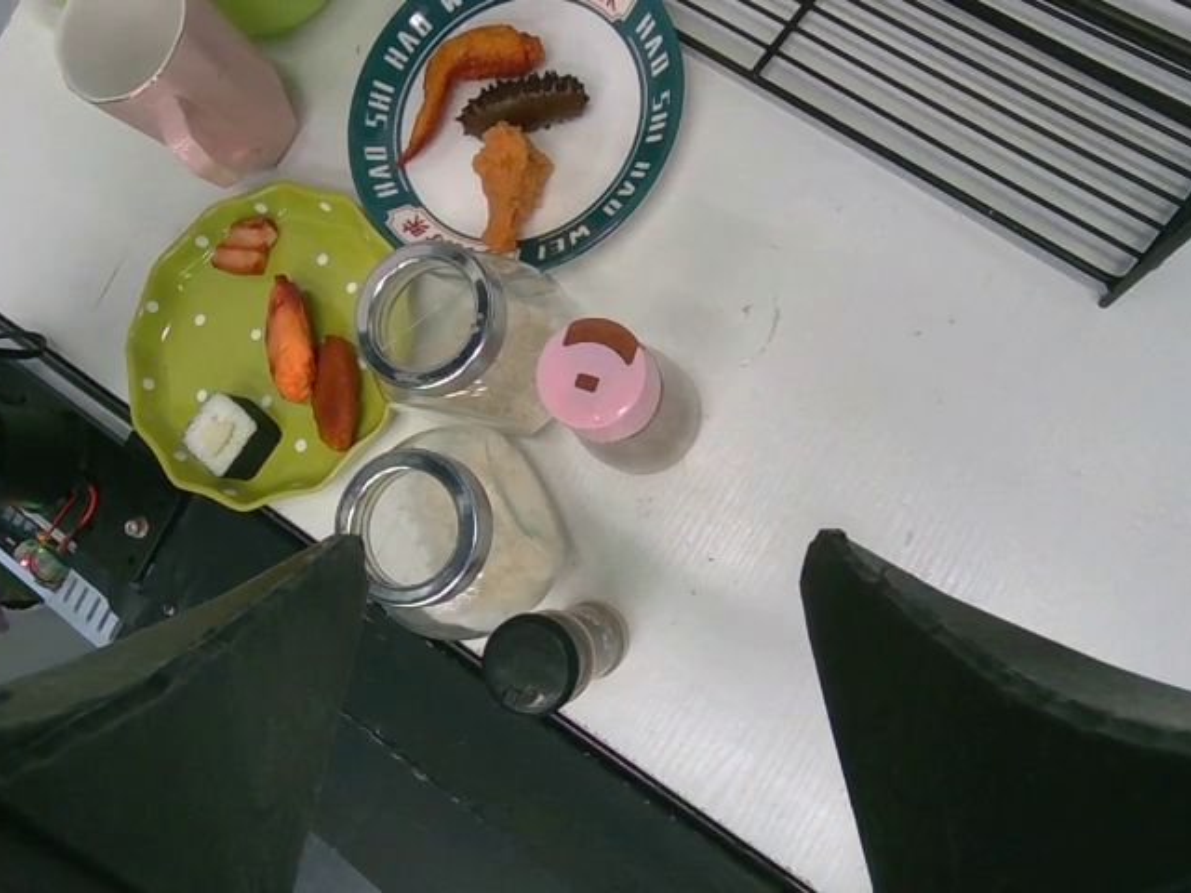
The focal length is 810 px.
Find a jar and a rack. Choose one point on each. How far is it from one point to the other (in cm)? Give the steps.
Jar: at (460, 311), depth: about 35.5 cm
Rack: at (1091, 116), depth: about 38.9 cm
Gap in the image plane: about 31.9 cm
Depth gap = 38.9 - 35.5 = 3.4 cm
Distance = sqrt(gap in the image plane^2 + depth gap^2) = sqrt(31.9^2 + 3.4^2) = 32.1 cm
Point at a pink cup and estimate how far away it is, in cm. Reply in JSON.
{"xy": [153, 88], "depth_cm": 40.5}
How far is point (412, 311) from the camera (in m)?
0.36
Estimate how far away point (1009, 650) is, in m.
0.09
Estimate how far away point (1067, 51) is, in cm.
27.4
